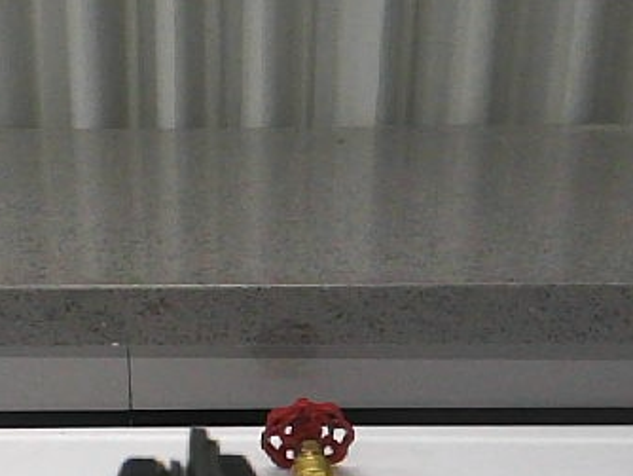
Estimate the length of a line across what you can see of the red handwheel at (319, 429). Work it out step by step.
Physical span ≈ 5.0 cm
Endpoints: (263, 436), (351, 426)
Span in pixels = √((351 − 263)² + (436 − 426)²) = 89 px
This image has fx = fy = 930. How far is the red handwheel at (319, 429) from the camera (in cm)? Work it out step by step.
Distance from the camera = focal length × physical span ÷ span in pixels = 930 × 5.0 ÷ 89 = 52.2 cm
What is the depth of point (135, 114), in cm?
111.9
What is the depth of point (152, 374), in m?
0.595
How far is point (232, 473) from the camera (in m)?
0.116
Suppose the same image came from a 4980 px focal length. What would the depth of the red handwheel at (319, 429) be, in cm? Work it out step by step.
Distance from the camera = focal length × physical span ÷ span in pixels = 4980 × 5.0 ÷ 89 = 279.8 cm
